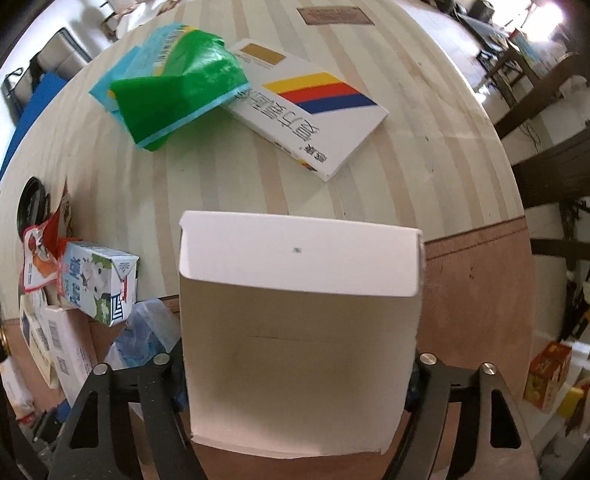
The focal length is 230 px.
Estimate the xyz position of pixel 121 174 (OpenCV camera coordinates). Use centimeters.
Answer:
(-16.8, -6.6, 17.3)

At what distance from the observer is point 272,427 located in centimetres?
6.5

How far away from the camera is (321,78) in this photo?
0.166m

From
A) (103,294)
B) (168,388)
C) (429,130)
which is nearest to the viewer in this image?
(168,388)

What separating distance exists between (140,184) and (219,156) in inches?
3.14

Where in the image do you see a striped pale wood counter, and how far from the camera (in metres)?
(228, 176), 0.164 metres

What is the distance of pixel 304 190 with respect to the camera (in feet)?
0.524

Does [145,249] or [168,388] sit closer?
[168,388]

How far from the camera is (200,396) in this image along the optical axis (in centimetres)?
6.6

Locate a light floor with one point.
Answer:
(439, 18)

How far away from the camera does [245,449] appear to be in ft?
0.206

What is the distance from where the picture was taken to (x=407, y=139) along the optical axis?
0.159 metres

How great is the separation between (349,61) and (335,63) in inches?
0.55

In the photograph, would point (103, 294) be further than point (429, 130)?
No

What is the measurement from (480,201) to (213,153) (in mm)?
226

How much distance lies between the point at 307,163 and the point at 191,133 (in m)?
0.104

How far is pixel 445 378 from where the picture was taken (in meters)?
0.061

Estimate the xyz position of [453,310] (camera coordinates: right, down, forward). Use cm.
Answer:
(12.4, 5.4, 14.5)

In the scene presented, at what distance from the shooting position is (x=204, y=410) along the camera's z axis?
0.216 feet
